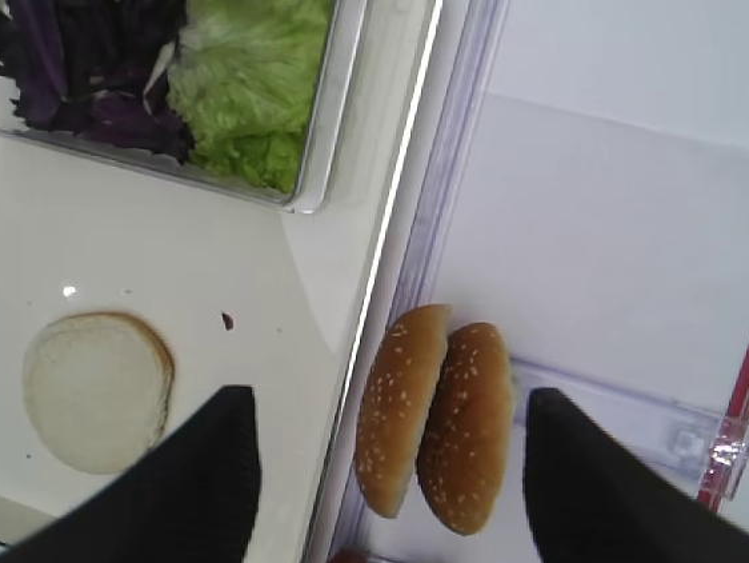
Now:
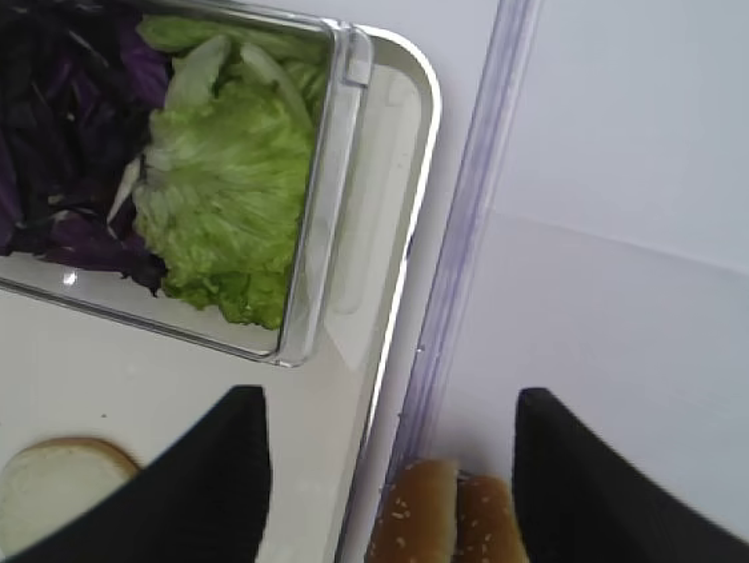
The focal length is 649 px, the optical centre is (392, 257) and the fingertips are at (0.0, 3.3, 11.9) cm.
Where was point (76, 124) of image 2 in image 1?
[120, 6]
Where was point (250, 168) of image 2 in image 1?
[274, 43]
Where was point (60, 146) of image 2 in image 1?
[105, 27]
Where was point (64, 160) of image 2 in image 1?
[107, 41]
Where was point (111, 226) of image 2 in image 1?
[146, 98]
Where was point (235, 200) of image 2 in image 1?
[259, 70]
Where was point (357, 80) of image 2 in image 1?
out of view
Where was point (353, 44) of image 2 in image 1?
out of view
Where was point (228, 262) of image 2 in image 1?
[250, 125]
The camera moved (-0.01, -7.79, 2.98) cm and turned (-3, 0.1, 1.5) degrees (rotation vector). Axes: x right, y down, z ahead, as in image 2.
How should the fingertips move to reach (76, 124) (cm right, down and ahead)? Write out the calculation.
Same point in image 1: (120, 6)
Lens distortion: small
Corrected for the turn = (120, 6) rotated by (3, -0.1, -1.5) degrees = (106, -27)
Shift in y = -27 − 124 = -151 px
Pixels from centre = -27 − 257 = -284 px
Depth = (focal length × move down − pixels from centre × move ahead) / shift = (649 × (-7.79) − (-284) × 2.98) / (-151) = (-5055.71 − (-846.32)) / (-151) = -4209.39 / (-151) = 27.9 cm
Right of the camera ≈ -13.4 cm
Down from the camera ≈ -5.6 cm
Offset = (right, down, depth) − fingertips = (-13.4, -5.6, 27.9) − (0.0, 3.3, 11.9) = (-13.4, -8.9, 16.0) cm
If I closed now, would that point be between the fingertips? no
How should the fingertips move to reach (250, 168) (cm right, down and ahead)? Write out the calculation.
Same point in image 1: (274, 43)
Lens distortion: small
Corrected for the turn = (274, 43) rotated by (3, -0.1, -1.5) degrees = (264, 8)
Shift in y = 8 − 168 = -160 px
Pixels from centre = 8 − 257 = -249 px
Depth = (focal length × move down − pixels from centre × move ahead) / shift = (649 × (-7.79) − (-249) × 2.98) / (-160) = (-5055.71 − (-742.02)) / (-160) = -4313.69 / (-160) = 27.0 cm
Right of the camera = (x − centre x) × depth / focal length = (250 − 392) × 27.0 / 649 = -5.9 cm
Down from the camera = (y − centre y) × depth / focal length = (168 − 257) × 27.0 / 649 = -3.7 cm
Offset = (right, down, depth) − fingertips = (-5.9, -3.7, 27.0) − (0.0, 3.3, 11.9) = (-5.9, -7.0, 15.1) cm
If I closed now, would that point be between the fingertips? no
